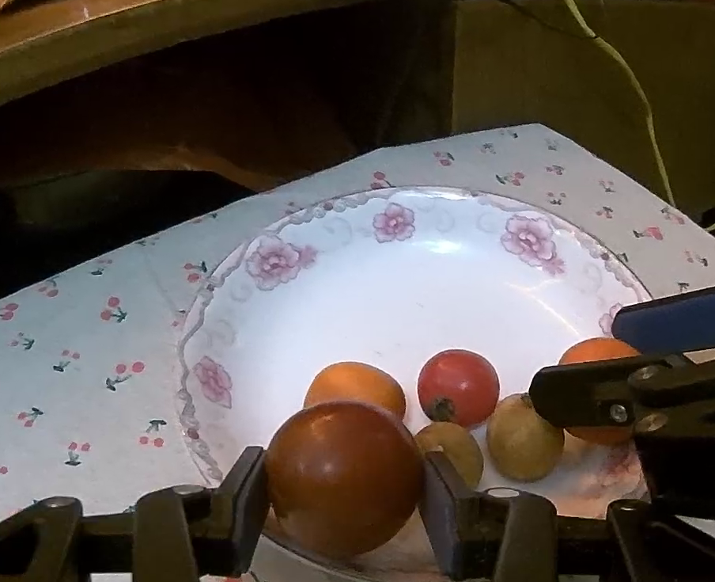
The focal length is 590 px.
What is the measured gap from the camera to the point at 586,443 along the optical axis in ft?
0.633

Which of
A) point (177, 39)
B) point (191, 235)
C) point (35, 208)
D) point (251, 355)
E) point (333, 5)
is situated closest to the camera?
point (251, 355)

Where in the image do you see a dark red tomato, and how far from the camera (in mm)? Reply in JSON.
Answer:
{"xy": [345, 477], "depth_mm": 131}

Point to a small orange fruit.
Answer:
(354, 388)

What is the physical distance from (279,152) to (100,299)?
0.166 metres

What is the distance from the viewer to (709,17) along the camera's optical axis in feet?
1.388

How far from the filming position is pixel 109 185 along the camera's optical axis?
35.3 centimetres

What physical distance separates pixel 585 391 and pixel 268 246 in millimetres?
150

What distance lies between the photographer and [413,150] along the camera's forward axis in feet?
1.154

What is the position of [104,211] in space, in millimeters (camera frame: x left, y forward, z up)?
(168, 364, 55)

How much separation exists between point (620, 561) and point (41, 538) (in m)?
0.090

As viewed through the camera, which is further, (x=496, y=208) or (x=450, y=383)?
(x=496, y=208)

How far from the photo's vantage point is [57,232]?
0.366 metres

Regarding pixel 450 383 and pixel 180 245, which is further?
pixel 180 245

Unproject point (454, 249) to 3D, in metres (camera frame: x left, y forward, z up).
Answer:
(-0.045, 0.271, 0.019)

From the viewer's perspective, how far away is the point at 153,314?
27.0 centimetres

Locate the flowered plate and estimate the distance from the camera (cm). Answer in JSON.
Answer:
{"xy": [418, 268], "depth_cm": 26.8}

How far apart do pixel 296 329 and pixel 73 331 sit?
0.114m

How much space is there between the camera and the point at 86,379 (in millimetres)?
241

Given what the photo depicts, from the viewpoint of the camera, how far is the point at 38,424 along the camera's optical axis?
222 millimetres
